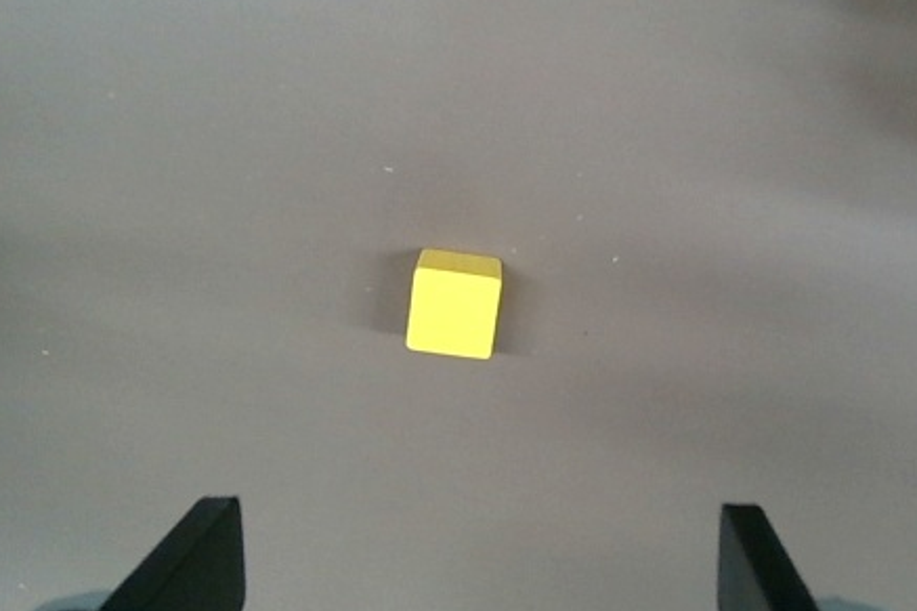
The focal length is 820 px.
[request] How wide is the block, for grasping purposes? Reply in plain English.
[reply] About 5.1 cm.
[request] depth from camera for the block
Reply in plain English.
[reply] It's 46.4 cm away.
